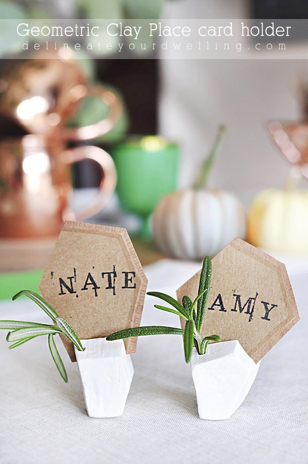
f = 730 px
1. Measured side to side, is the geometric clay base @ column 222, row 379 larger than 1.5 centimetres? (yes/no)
yes
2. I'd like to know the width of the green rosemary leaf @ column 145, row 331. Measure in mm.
approximately 4 millimetres
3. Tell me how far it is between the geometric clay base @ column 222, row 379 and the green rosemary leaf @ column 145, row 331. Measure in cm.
approximately 4.3 centimetres
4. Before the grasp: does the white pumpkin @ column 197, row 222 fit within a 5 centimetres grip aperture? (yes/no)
no
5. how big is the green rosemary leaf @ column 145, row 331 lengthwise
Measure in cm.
approximately 3.5 centimetres
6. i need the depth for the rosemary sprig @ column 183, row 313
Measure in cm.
approximately 34.0 centimetres
